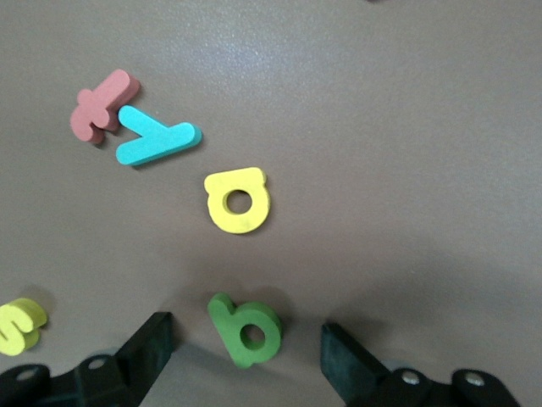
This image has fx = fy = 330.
> Find the distance between pixel [57, 229] and the camera.
a: 0.087m b: 0.149m
b
> Pixel [99, 335] is how far from the camera?
a: 0.152m b: 0.071m
a
> Which is the closer of the two, pixel [259, 270] or pixel [380, 364]?
a: pixel [380, 364] b: pixel [259, 270]
a
> Give me the depth of pixel [218, 155].
a: 0.137m b: 0.439m c: 0.245m d: 0.786m
a
> I want to know how far pixel [524, 310] is from the camera.
a: 0.084m b: 0.129m
b
> How far off is pixel [259, 270] from pixel [218, 155]?
a: 0.106m b: 0.217m c: 0.051m
c
> Pixel [500, 250] — depth?
a: 0.052m b: 0.082m c: 0.128m
c
> Kindly provide the distance between pixel [57, 229] and pixel [500, 250].
a: 0.402m b: 0.090m c: 0.190m
c
